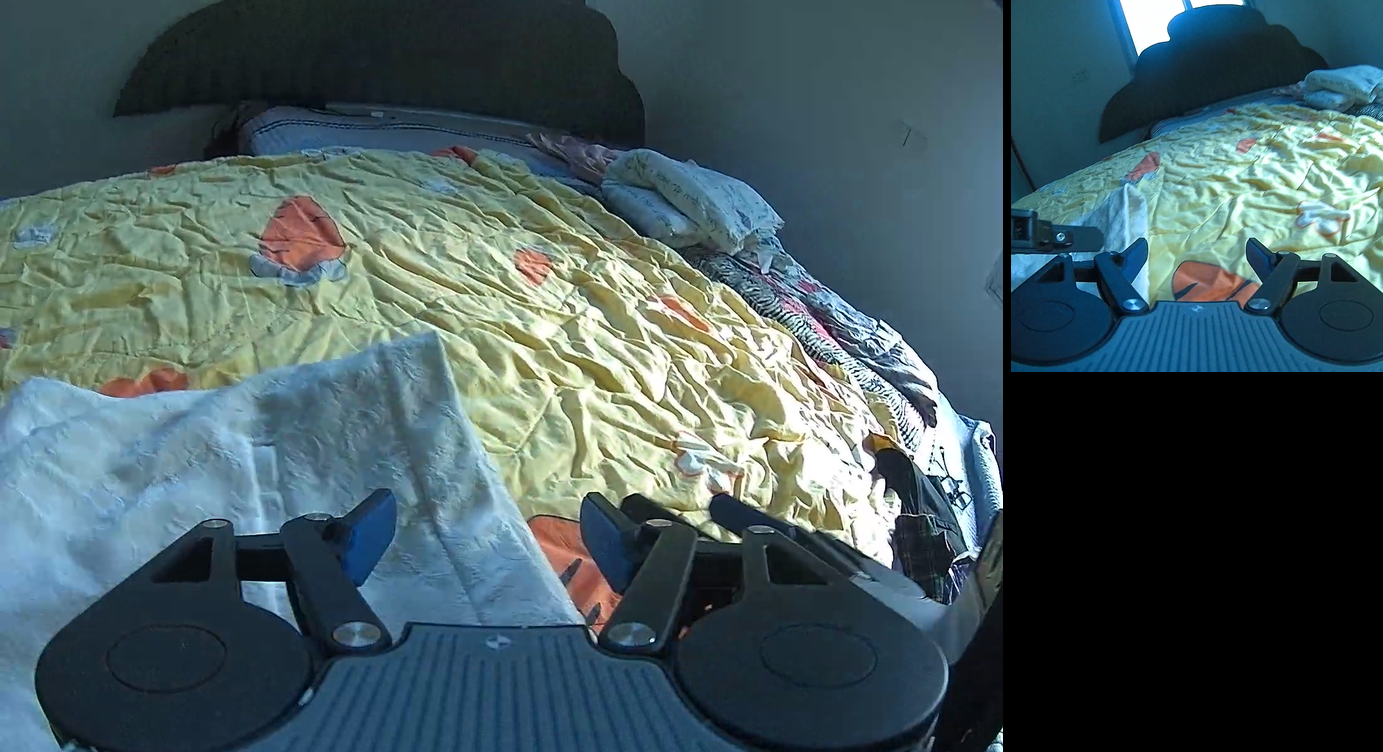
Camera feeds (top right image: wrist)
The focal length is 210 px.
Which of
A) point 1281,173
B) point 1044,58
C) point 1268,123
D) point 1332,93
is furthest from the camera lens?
point 1044,58

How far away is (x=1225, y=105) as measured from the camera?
1.35 meters

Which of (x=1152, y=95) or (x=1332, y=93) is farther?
(x=1152, y=95)

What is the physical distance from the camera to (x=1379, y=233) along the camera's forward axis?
161mm

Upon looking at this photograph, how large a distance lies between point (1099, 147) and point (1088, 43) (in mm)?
826

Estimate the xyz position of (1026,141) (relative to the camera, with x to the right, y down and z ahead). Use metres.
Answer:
(-1.380, -0.368, 1.296)

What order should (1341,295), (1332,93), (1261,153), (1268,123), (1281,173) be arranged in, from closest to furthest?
(1341,295) → (1281,173) → (1261,153) → (1268,123) → (1332,93)

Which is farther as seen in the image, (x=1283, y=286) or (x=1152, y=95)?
(x=1152, y=95)

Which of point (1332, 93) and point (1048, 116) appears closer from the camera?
point (1332, 93)

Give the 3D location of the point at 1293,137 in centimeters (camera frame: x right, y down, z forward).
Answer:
(21.2, -10.7, 43.0)

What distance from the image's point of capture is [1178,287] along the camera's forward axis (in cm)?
19.8

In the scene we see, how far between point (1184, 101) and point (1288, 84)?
90.2cm

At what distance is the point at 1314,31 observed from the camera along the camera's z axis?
139.3cm

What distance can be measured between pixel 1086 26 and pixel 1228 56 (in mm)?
1114

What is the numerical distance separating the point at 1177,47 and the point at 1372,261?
1583mm

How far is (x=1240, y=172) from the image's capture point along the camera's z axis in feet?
1.22

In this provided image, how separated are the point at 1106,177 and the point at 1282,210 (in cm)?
50.1

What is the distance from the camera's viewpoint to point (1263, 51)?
1403 millimetres

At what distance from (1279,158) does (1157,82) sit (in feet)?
4.16

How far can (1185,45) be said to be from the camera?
1.29 m

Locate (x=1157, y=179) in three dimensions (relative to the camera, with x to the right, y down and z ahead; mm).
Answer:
(-86, -15, 459)

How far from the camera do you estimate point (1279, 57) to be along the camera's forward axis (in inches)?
56.94

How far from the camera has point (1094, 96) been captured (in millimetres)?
1324
